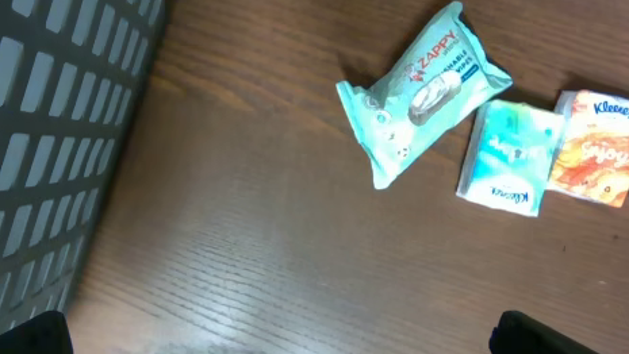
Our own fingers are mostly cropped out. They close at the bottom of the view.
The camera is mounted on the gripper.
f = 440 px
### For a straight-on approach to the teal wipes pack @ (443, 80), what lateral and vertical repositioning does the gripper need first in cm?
11.2 to the right / 0.4 up

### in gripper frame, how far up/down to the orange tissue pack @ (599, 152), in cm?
4.0 down

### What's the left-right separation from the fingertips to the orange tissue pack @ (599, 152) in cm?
22.1 to the right

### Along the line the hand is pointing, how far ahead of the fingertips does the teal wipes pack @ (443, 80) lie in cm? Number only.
22.6

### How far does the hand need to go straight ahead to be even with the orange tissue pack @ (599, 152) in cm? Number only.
20.6

